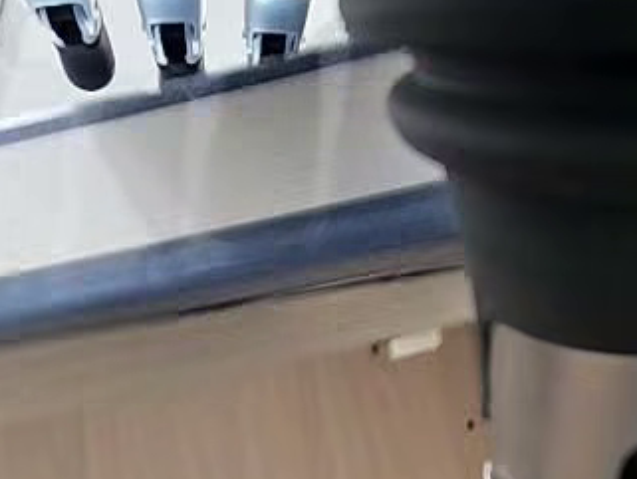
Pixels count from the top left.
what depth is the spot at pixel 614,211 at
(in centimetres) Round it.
Its depth is about 6 cm.

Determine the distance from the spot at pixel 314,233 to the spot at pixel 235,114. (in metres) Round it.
The distance is about 0.02 m.

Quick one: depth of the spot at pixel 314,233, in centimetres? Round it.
It's about 10 cm away.

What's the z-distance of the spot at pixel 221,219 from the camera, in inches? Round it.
Around 4 in.

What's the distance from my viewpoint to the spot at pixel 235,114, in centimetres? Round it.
It's roughly 10 cm from the lens.

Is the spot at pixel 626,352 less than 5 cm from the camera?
nope

